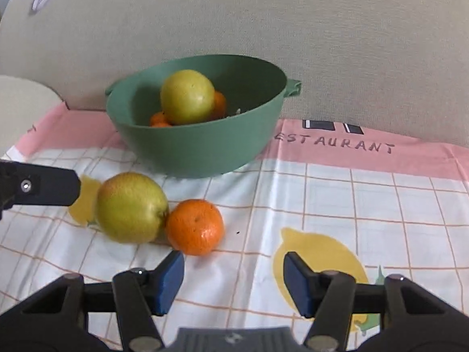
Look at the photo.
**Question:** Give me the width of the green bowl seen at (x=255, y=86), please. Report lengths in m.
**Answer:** It's about 0.157 meters across.

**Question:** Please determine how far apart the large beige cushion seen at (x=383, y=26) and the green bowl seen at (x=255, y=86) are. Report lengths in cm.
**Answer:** Somewhere around 20.1 centimeters.

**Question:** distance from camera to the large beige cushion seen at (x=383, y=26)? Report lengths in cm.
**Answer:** Somewhere near 33.3 centimeters.

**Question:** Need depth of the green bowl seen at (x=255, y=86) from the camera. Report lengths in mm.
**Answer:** About 369 millimeters.

